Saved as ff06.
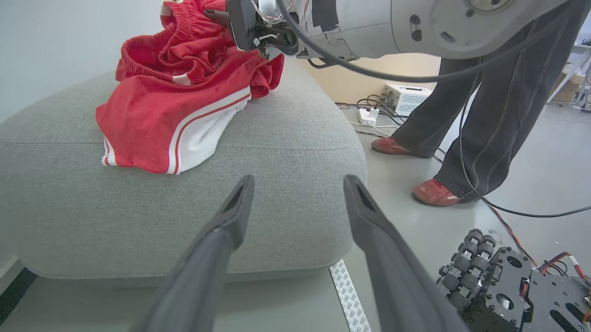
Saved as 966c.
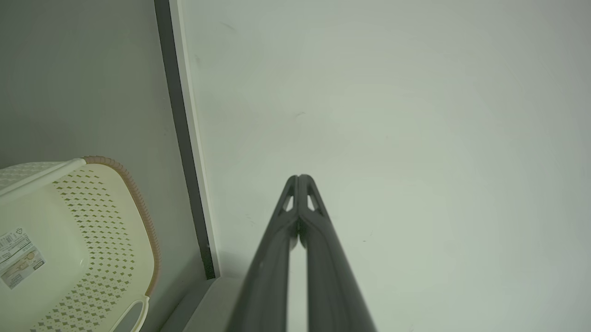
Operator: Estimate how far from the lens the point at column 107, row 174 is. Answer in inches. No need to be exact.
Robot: 14 inches.
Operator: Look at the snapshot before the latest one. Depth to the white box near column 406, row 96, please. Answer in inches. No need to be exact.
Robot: 63 inches.
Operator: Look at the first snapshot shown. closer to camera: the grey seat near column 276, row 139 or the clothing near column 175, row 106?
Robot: The clothing.
